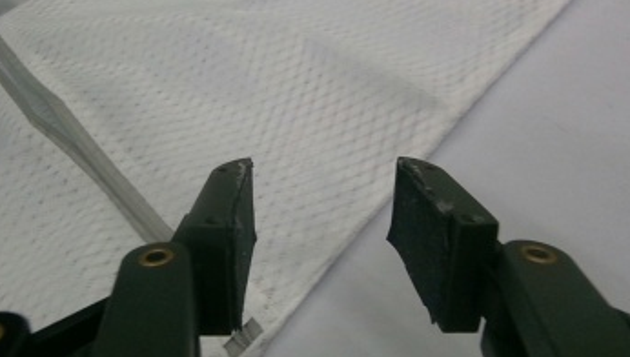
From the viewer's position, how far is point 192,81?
225 millimetres

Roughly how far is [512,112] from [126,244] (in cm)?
18.1

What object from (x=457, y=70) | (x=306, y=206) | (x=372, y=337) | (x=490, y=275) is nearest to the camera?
(x=490, y=275)

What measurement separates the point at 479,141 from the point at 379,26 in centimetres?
9.2

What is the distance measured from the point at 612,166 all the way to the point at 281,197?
13.2cm

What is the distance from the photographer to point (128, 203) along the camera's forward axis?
184 millimetres

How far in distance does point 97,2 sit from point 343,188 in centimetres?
24.6

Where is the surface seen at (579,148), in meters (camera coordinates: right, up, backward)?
(0.107, 0.012, -0.163)

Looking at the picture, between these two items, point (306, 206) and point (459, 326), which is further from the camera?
point (306, 206)

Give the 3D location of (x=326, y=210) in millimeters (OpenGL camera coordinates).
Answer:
(5, -13, -166)

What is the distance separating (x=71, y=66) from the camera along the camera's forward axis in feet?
0.804

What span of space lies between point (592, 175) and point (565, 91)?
0.045 m

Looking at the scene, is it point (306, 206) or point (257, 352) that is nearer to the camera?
point (257, 352)

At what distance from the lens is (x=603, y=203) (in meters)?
0.150

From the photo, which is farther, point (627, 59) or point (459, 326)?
point (627, 59)

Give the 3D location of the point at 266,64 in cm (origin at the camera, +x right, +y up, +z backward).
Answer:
(-2.7, 6.4, -22.2)

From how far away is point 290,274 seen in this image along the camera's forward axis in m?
0.154

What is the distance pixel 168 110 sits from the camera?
0.215 meters

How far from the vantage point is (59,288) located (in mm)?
164

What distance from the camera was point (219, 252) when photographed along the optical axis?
74mm

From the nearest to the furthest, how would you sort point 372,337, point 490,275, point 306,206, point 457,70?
1. point 490,275
2. point 372,337
3. point 306,206
4. point 457,70

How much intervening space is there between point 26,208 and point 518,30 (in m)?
0.263

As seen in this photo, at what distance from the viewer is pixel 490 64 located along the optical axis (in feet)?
0.639
